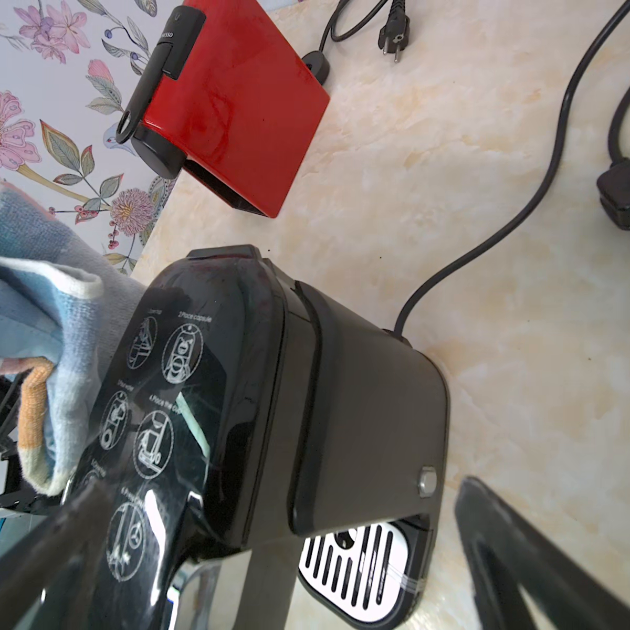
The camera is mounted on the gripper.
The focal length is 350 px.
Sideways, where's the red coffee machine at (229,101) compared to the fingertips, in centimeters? left by 6.5 centimeters
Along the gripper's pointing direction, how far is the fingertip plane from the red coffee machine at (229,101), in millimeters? 396 millimeters
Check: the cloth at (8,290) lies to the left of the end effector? yep
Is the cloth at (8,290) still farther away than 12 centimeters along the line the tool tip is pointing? nope
